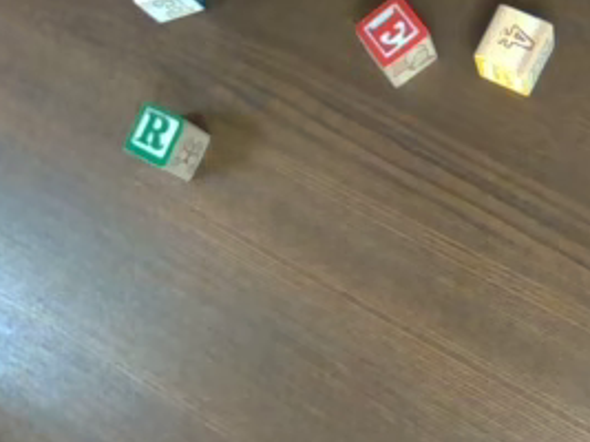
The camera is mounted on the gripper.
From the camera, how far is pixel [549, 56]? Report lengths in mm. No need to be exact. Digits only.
376

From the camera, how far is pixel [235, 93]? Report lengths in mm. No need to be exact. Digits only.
443

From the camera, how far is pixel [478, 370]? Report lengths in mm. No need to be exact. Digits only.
368

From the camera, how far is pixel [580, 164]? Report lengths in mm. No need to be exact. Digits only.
367

